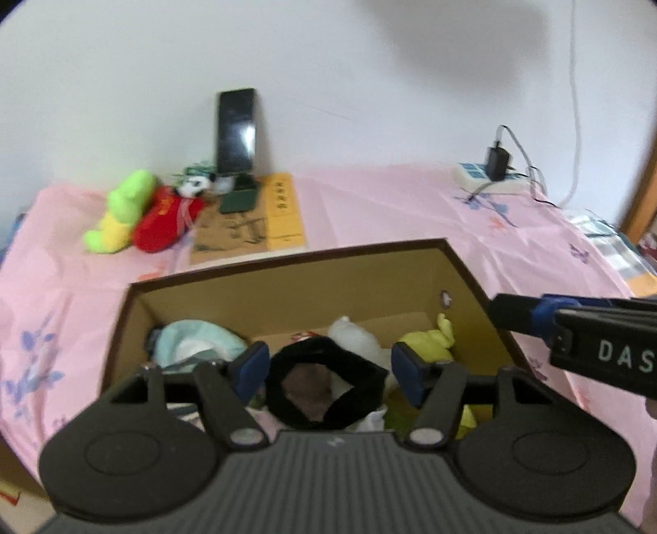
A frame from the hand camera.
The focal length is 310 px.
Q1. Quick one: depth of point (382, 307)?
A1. 334 millimeters.

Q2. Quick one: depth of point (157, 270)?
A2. 423 millimeters.

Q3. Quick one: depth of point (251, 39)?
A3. 398 millimeters.

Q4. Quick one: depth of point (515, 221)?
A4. 497 millimeters.

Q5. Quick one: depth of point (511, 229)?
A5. 479 millimeters.

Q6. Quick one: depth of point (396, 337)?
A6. 329 millimeters.

